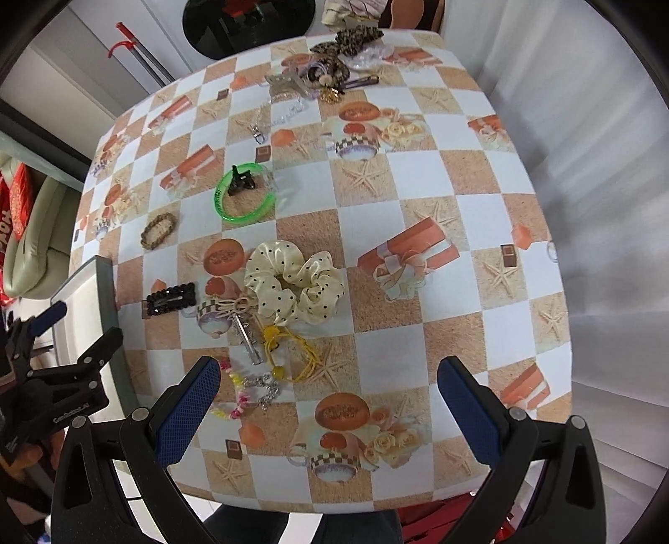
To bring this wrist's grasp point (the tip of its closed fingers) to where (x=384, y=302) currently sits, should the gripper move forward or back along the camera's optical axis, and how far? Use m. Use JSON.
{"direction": "forward", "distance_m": 0.112}

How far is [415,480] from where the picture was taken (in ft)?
0.666

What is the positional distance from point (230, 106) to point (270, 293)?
31.1 cm

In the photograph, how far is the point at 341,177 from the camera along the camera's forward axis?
0.868ft

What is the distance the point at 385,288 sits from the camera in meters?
0.243

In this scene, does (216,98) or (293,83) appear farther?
(216,98)

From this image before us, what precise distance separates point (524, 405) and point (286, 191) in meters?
0.361

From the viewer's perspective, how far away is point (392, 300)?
0.241 m

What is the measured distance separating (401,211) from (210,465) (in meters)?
0.369

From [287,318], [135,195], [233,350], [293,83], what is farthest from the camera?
[135,195]

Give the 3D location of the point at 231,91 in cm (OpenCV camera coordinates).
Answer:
(-15.6, -31.4, 30.8)

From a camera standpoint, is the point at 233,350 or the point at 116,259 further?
the point at 116,259

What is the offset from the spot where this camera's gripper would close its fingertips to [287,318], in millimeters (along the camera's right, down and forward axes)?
(-36, -8, 93)

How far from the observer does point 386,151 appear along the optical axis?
0.263 meters

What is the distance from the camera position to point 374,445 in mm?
220

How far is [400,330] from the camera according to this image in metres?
0.236

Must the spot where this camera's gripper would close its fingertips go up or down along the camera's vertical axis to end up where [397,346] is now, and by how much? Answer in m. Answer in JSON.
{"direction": "down", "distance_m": 0.022}

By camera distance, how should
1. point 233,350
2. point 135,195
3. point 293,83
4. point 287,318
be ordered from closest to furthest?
point 287,318 < point 233,350 < point 293,83 < point 135,195

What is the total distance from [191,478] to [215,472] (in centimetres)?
5.0

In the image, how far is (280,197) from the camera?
26.9 cm

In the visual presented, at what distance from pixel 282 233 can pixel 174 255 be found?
0.144 meters

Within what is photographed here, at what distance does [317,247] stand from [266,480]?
0.267 meters

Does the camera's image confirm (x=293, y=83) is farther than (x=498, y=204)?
Yes

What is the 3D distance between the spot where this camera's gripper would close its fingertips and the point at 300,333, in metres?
0.121

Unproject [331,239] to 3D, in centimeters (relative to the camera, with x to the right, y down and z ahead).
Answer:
(0.4, -4.6, 25.6)

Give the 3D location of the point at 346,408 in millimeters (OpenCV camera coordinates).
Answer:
(18, 120, 231)

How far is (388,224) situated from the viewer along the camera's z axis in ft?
0.825
